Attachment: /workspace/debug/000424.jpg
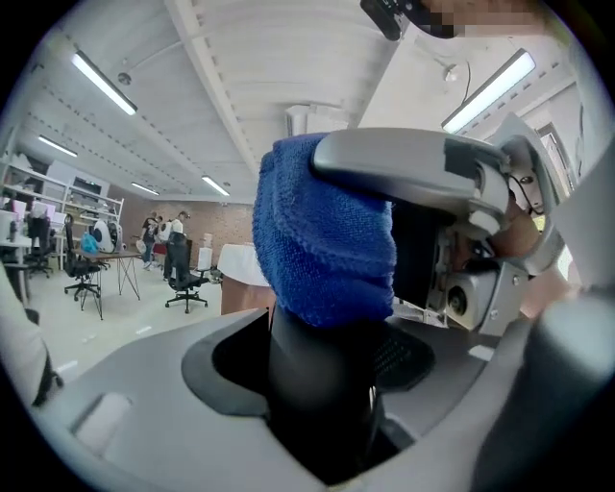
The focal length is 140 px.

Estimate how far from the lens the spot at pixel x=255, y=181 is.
roughly 3.58m
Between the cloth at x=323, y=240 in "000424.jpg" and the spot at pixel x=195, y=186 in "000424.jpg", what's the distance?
roughly 5.50m
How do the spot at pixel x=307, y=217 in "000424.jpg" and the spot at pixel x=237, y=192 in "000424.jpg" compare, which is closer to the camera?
the spot at pixel x=307, y=217 in "000424.jpg"
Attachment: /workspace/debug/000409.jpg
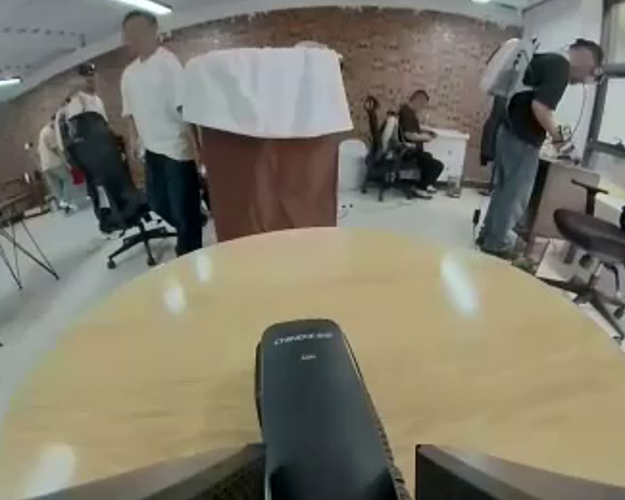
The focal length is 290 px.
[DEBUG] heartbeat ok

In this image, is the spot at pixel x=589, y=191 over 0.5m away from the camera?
yes
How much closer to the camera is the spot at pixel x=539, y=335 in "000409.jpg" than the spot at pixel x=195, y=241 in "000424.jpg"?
3.73m
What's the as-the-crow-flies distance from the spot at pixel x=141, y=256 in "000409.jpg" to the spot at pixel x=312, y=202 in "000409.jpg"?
roughly 1.89m
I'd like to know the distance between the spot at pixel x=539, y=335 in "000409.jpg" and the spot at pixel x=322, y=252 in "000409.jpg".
roughly 0.29m
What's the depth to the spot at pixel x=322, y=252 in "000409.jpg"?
roughly 0.41m
